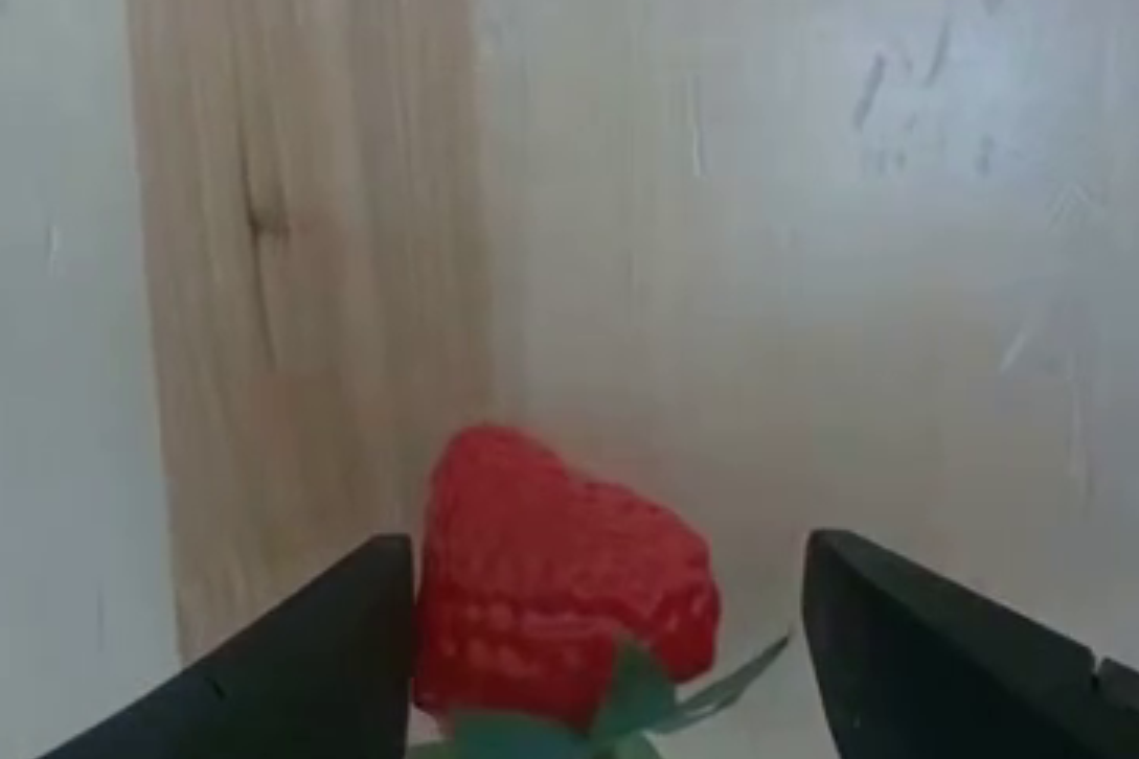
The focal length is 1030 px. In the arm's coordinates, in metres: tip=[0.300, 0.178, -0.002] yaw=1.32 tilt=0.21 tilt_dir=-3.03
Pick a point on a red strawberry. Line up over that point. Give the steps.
Red strawberry: at (563, 562)
Going straight down, the gripper lands at: (615, 568)
Error right in the image ≈ -0.005 m
Error up in the image ≈ 0.003 m
Image right, in the arm's axes = (cos(yaw), sin(yaw)) = (cos(1.32), sin(1.32)) = (0.248, 0.969)
Image up, in the arm's axes = (-sin(yaw), cos(yaw)) = (-0.969, 0.248)
Move = error right * image right + error up * image up = -0.005 * (0.248, 0.969) + 0.003 * (-0.969, 0.248) = (-0.004, -0.004) m
Goal = tip + move = (0.300, 0.178) + (-0.004, -0.004) = (0.296, 0.174) m
Length of the move = sqrt((-0.004)^2 + (-0.004)^2) = 0.006 m
Lined up before moving (within 0.02 m)? 0.006 < 0.02, so yes
